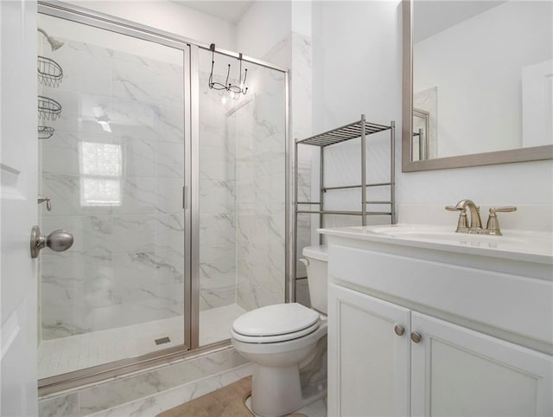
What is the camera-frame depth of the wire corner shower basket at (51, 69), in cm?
184.8
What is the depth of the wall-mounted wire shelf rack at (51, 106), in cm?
183.0
